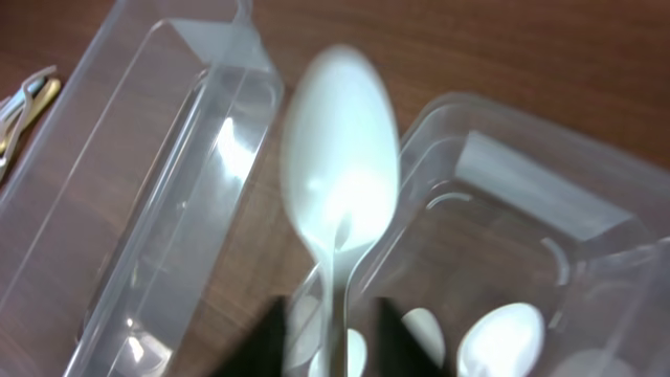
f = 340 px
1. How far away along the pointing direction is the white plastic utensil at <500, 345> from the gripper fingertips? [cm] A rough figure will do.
8
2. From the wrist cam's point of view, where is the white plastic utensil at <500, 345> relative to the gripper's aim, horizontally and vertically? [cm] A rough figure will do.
10 right / 10 down
